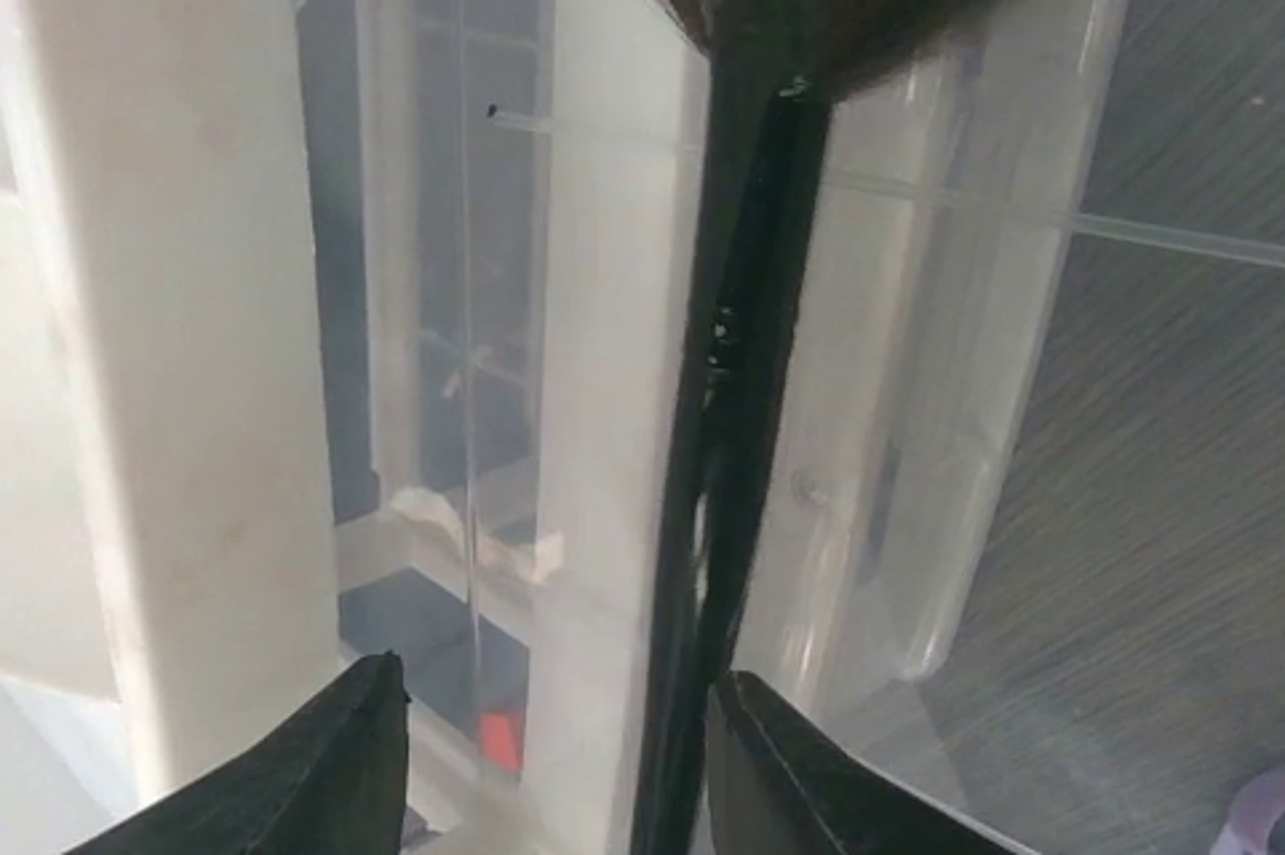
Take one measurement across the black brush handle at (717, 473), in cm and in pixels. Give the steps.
True span ≈ 1.5 cm
Edge pixels: (665, 468), (771, 480)
Apparent span = √((771 - 665)² + (480 - 468)²) = 107 px
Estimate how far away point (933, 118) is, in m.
0.274
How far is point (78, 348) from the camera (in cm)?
11.4
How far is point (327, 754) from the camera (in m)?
0.108
